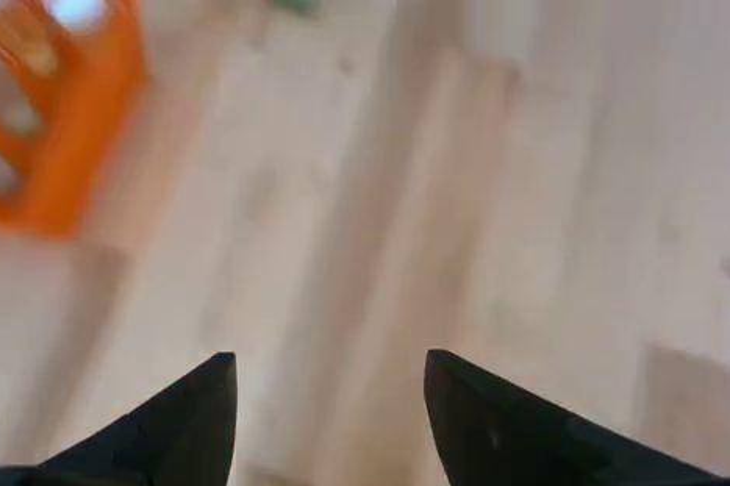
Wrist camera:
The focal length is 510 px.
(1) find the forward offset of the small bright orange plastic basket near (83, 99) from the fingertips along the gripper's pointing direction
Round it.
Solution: 17 cm.
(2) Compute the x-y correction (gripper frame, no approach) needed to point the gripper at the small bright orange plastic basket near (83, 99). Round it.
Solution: It's 11 cm left and 6 cm up.
